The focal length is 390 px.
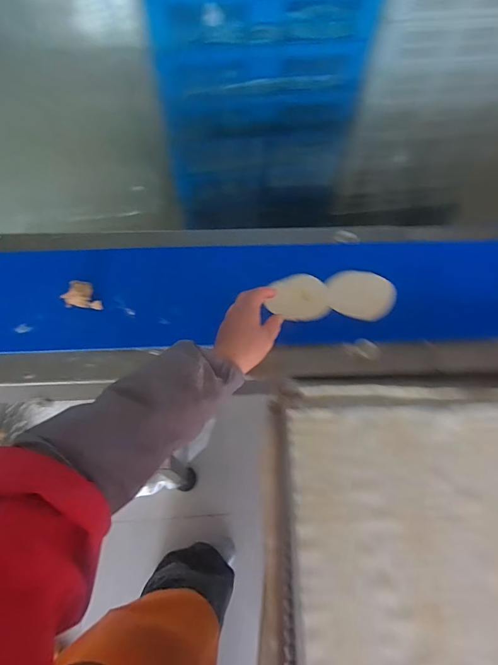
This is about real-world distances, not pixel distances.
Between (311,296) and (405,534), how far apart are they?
38.4 cm

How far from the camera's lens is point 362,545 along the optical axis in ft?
1.48

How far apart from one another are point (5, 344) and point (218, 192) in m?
1.08

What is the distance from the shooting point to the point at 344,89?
4.045 feet

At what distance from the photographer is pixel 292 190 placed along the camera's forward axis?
5.269 ft

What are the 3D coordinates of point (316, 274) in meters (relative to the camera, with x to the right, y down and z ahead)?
(0.127, -0.108, 0.741)

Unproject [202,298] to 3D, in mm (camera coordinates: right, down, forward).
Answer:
(-81, -59, 693)

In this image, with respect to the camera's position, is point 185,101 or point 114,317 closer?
point 114,317

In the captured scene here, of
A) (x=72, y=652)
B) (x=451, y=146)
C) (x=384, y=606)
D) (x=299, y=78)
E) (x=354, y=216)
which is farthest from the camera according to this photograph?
(x=354, y=216)

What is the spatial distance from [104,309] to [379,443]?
478 mm

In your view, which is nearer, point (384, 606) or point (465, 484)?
point (384, 606)

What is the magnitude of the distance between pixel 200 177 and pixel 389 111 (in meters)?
0.68

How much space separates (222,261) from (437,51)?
3.293ft

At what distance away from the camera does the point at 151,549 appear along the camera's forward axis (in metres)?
1.23

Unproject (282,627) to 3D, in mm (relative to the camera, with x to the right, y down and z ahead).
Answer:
(38, 330, 442)

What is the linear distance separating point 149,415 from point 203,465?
997 millimetres

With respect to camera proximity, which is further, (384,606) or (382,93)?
(382,93)

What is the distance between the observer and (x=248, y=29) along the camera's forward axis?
99.1cm

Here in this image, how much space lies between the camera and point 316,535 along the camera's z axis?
18.08 inches

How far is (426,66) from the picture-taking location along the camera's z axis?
46.22 inches

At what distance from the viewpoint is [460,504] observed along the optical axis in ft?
1.57

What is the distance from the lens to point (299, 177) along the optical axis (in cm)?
156.2

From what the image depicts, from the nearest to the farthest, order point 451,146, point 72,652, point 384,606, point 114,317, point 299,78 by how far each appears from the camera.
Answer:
point 384,606, point 72,652, point 114,317, point 299,78, point 451,146
